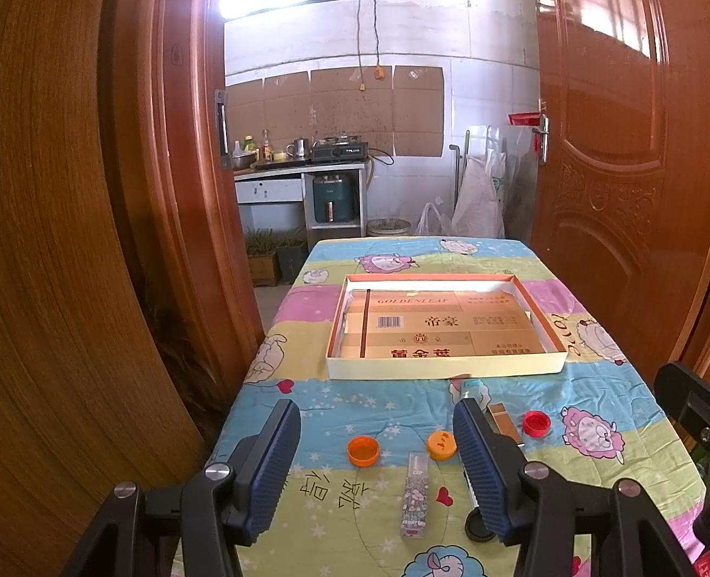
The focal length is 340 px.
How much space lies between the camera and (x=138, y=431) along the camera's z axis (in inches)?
8.52

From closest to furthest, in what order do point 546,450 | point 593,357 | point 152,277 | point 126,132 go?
point 126,132
point 546,450
point 152,277
point 593,357

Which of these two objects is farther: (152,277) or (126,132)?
(152,277)

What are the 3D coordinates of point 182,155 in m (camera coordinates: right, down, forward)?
(-0.173, -0.136, 0.284)

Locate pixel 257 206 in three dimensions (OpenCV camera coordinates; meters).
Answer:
(-0.674, -0.568, 2.183)

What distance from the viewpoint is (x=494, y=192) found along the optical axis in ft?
4.942

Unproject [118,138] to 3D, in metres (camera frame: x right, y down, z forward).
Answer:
(-0.223, -0.145, 0.232)

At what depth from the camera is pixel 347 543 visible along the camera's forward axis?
20.8 cm

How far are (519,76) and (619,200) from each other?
1.802 meters

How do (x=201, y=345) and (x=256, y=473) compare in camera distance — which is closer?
(x=256, y=473)

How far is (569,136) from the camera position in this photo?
84.0 centimetres

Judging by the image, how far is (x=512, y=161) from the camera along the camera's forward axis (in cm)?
169.6

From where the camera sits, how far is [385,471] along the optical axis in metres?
0.272

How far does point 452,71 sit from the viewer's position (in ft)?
6.140

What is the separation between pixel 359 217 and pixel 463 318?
1.596m

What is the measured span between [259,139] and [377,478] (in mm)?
2408

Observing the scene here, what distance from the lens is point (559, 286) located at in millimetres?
575

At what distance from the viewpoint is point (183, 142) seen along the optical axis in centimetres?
28.2

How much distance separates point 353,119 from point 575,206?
65.85 inches

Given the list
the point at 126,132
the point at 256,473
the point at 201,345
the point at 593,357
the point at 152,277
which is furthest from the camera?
the point at 593,357

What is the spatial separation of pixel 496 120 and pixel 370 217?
115.9 cm

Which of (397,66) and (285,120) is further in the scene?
(285,120)

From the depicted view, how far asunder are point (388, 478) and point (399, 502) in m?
0.028
